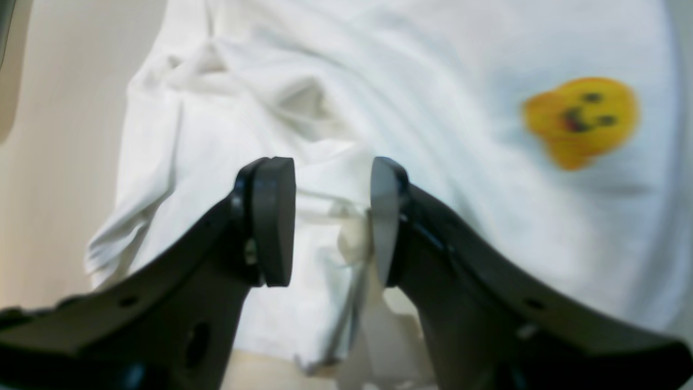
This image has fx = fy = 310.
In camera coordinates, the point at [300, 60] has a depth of 20.9 centimeters.
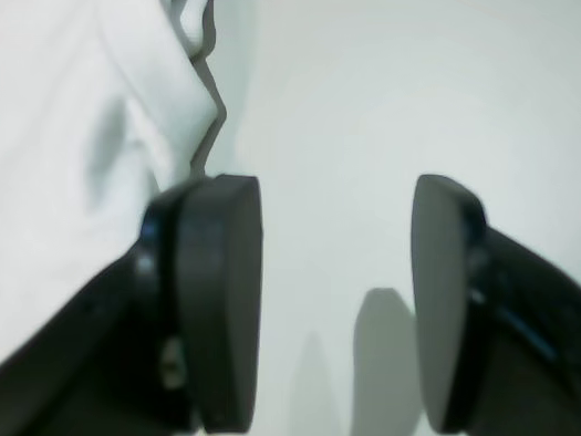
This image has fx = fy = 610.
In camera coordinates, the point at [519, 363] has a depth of 7.3 centimeters.
